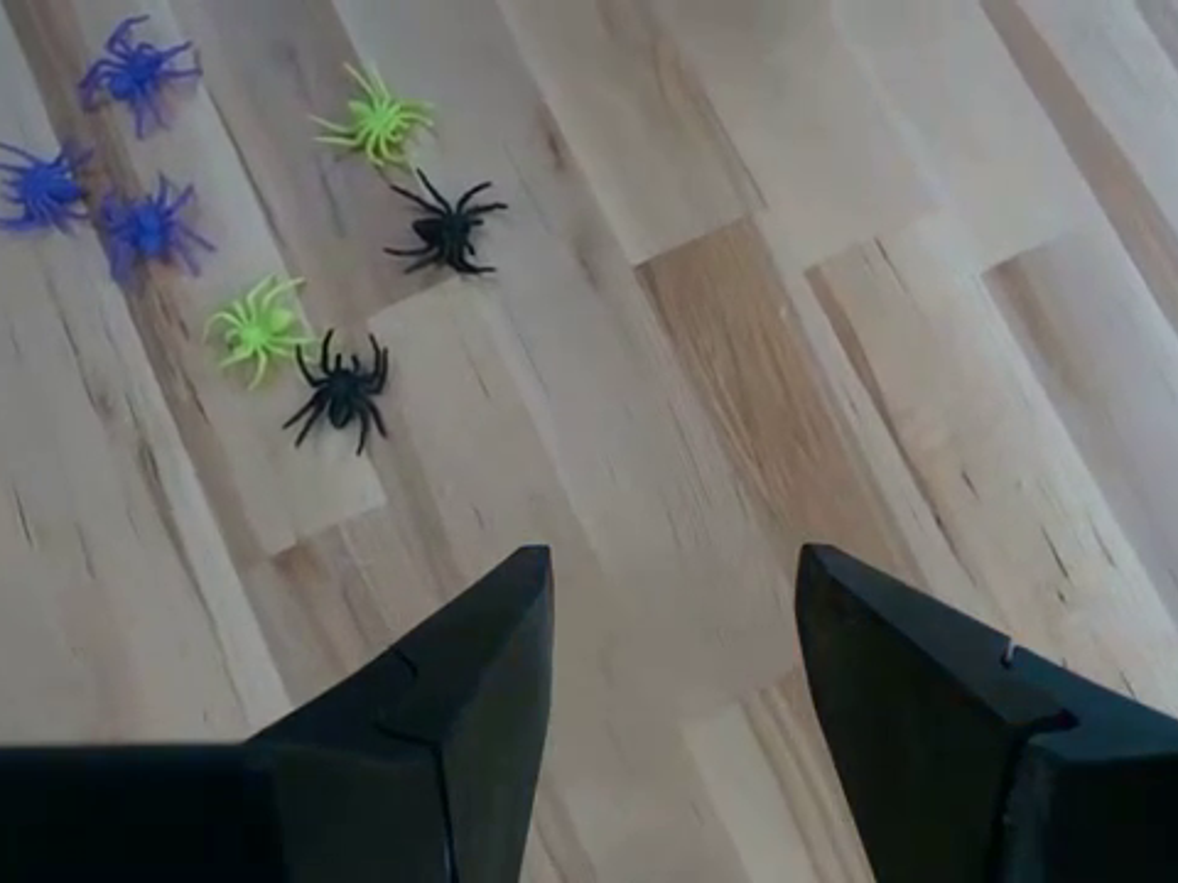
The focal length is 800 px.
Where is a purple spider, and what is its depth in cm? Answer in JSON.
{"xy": [42, 187], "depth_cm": 22.4}
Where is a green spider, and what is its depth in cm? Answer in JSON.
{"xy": [261, 322], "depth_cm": 22.0}
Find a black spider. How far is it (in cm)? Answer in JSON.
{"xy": [445, 229], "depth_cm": 22.5}
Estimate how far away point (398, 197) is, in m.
0.228
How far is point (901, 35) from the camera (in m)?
0.240
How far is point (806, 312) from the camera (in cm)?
22.7
